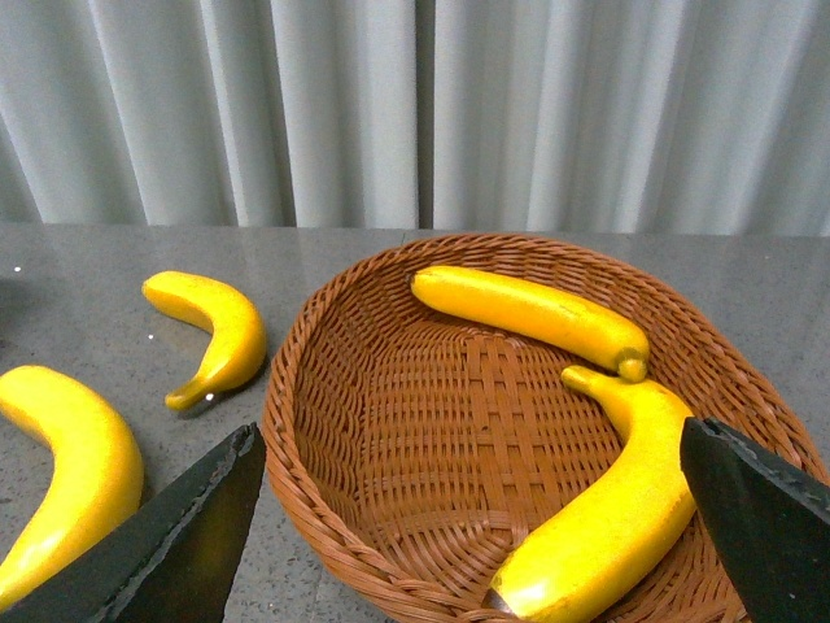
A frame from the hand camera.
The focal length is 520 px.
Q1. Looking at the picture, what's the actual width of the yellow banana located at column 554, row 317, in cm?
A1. Probably around 3.8cm.

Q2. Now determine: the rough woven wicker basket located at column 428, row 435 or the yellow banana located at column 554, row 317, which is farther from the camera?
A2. The yellow banana is farther.

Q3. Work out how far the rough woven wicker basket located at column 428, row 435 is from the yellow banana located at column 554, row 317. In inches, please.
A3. They're about 4.9in apart.

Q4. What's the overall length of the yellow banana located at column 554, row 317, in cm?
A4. Probably 17.3cm.

